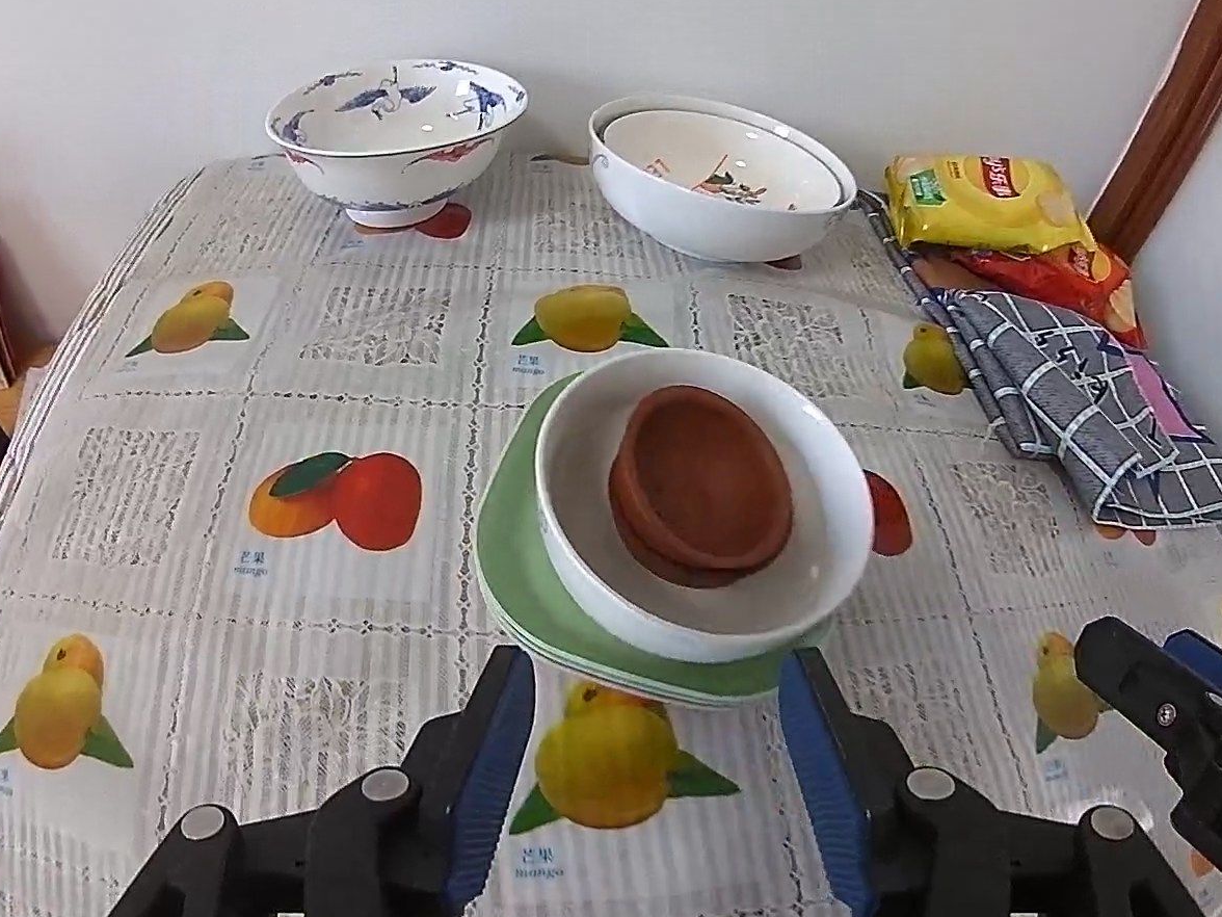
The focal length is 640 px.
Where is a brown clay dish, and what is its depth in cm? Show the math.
Pixel: (698, 483)
Endpoints: (667, 387), (726, 583)
Apparent size = √((726 - 667)² + (583 - 387)²) = 205 px
Actual size ≈ 7.4 cm
Distance = focal length · actual size / apparent size = 640 · 7.4 / 205 = 23.1 cm
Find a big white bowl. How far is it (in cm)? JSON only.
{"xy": [681, 197], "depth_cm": 34.8}
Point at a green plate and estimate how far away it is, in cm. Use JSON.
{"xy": [531, 601], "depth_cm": 21.2}
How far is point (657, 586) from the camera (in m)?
0.217
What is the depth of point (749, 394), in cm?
25.5
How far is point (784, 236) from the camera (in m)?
0.377
